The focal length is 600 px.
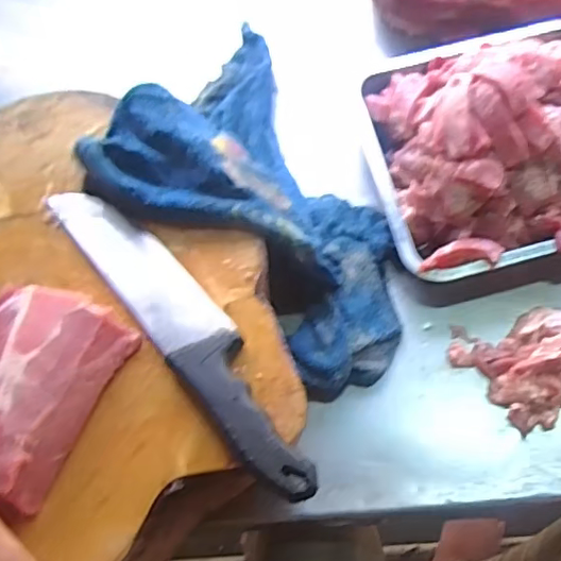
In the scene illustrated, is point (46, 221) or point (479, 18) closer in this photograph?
point (46, 221)

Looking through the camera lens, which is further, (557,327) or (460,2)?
(460,2)

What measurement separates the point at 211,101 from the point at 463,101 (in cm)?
26.5

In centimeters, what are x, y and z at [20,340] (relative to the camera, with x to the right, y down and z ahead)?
(-16.3, 4.4, 43.5)

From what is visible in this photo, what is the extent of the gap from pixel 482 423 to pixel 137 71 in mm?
570

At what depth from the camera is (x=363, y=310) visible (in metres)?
0.523

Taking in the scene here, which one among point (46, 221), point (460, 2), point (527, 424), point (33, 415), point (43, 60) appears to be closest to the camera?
point (33, 415)

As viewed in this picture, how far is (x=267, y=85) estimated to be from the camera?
687 millimetres

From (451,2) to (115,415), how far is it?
536 millimetres

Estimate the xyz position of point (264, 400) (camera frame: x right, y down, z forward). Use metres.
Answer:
(-0.009, 0.085, 0.421)

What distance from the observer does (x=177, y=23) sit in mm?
818

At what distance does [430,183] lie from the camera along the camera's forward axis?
0.542 m

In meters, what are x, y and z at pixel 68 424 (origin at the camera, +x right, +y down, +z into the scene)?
(-0.132, 0.097, 0.417)

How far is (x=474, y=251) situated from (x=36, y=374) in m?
0.345

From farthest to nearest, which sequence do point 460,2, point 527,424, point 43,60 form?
point 43,60, point 460,2, point 527,424

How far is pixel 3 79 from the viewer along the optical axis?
77.8 cm

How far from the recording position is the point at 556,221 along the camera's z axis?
20.31 inches

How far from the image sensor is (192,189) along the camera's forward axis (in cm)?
52.4

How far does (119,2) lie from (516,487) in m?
0.721

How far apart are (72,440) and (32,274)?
0.145 metres

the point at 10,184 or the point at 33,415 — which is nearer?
the point at 33,415

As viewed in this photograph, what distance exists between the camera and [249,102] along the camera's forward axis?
671 mm

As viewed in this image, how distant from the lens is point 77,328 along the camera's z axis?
0.436 m
